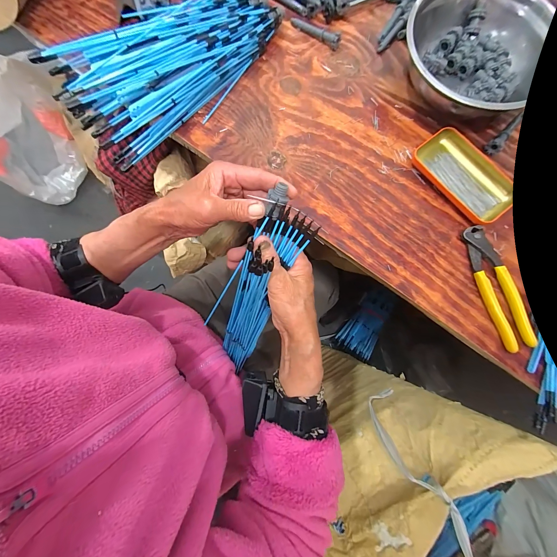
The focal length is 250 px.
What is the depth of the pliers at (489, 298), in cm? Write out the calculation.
Edge pixels: (467, 228), (518, 351)
True size parallel to the image plane ≈ 17.5 cm
Size in pixels = √((518 − 467)² + (351 − 228)²) = 133 px
Depth = focal length × true size / size in pixels = 250 × 17.5 / 133 = 32.9 cm
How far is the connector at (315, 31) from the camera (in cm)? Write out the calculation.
Edge pixels: (290, 18), (338, 46)
True size parallel to the image plane ≈ 9.3 cm
Size in pixels = √((338 − 290)² + (46 − 18)²) = 56 px
Depth = focal length × true size / size in pixels = 250 × 9.3 / 56 = 41.5 cm
